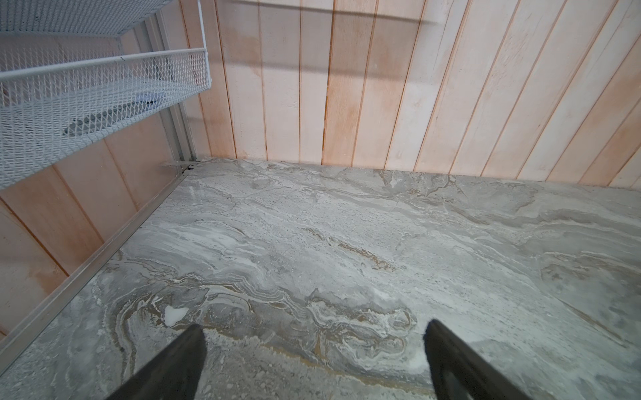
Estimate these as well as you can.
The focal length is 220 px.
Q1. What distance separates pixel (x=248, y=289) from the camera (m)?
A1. 0.234

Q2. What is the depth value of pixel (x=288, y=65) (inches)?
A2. 15.8

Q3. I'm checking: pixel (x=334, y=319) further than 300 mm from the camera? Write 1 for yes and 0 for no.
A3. 0

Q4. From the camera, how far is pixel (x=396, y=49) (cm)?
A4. 38.4

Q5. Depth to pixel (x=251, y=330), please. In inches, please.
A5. 8.0

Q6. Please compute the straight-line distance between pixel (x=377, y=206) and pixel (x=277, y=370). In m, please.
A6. 0.251

